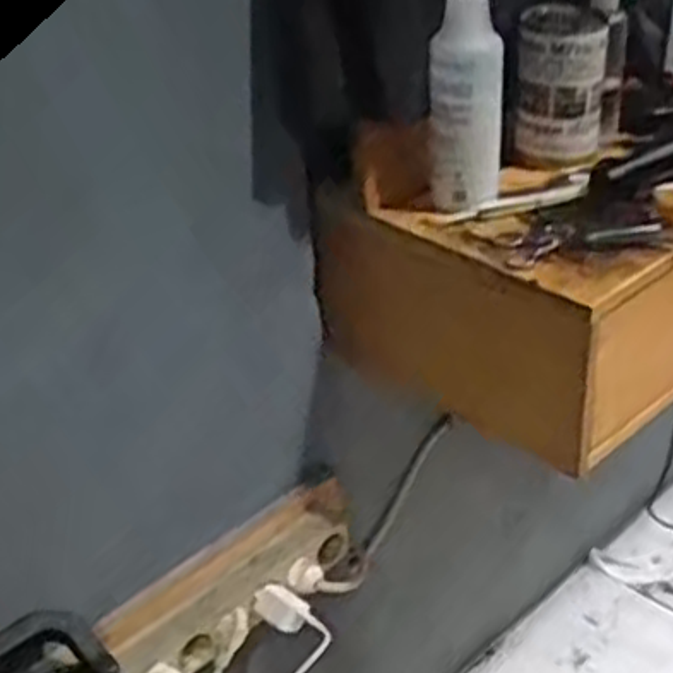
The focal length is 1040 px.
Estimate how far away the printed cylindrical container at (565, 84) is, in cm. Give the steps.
Endpoints: (564, 3), (555, 166)
Actual size ≈ 15.7 cm
Size in pixels = √((564 - 555)² + (166 - 3)²) = 163 px
Distance from the camera = focal length × actual size / size in pixels = 1040 × 15.7 / 163 = 100.2 cm
